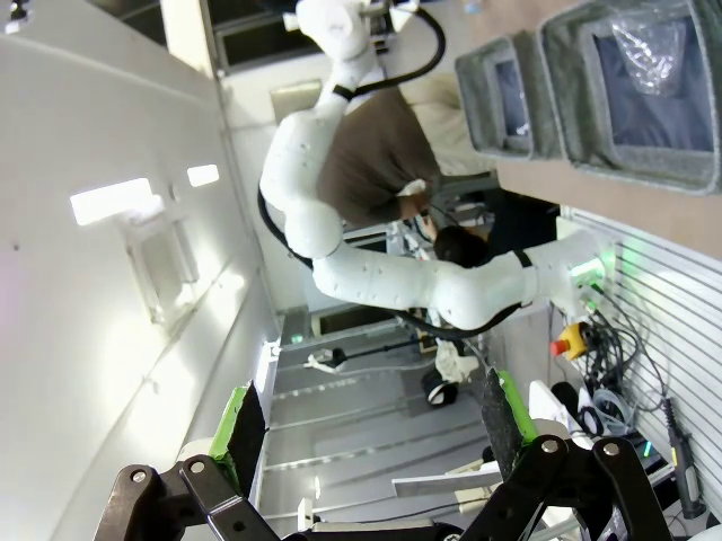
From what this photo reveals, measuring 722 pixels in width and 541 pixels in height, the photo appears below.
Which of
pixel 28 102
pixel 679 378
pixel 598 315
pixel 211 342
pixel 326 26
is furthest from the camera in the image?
pixel 211 342

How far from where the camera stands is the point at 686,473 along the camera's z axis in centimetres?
53.9

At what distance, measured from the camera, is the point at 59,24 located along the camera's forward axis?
5.535 feet

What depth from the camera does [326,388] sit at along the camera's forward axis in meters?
4.83

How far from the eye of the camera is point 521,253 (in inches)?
33.51

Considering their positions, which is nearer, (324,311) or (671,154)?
(671,154)

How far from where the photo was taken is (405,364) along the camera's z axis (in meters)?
5.03

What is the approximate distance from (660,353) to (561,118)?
1.658 feet

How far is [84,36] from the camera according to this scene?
2.00 meters

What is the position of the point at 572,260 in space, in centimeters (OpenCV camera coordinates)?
(46.0, -4.5, 81.5)

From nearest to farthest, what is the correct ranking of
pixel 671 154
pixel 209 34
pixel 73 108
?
pixel 671 154 < pixel 73 108 < pixel 209 34

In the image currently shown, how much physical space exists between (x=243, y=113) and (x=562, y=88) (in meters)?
6.07

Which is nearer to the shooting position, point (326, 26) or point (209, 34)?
point (326, 26)

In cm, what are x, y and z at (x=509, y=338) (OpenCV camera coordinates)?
(145.6, 55.8, 383.5)

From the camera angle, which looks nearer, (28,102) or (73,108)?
(28,102)

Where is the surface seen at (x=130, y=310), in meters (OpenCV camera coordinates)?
(-1.475, 0.185, 2.363)

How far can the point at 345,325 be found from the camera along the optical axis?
625.4 cm

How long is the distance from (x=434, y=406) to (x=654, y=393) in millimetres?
3968

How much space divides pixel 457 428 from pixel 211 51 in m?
6.12

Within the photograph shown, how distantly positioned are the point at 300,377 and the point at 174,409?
2525 millimetres

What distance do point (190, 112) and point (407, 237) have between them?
317.2cm

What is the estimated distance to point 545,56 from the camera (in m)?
0.47

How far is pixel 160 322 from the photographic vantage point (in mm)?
2687
